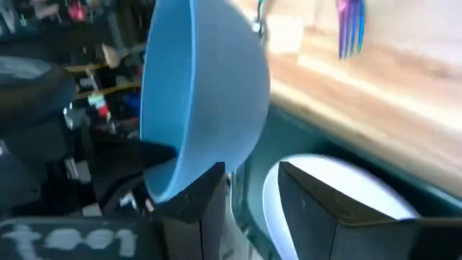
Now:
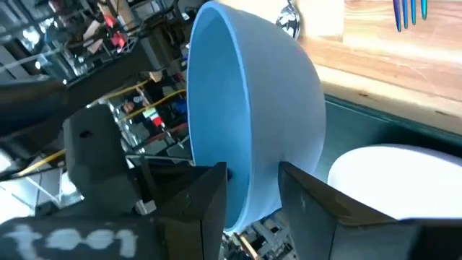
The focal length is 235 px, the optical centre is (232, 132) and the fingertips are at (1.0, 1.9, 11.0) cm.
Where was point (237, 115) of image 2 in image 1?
[185, 98]
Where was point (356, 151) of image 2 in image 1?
[292, 156]
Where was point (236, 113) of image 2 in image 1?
[184, 96]
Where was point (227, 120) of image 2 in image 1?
[177, 103]
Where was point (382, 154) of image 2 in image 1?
[314, 162]
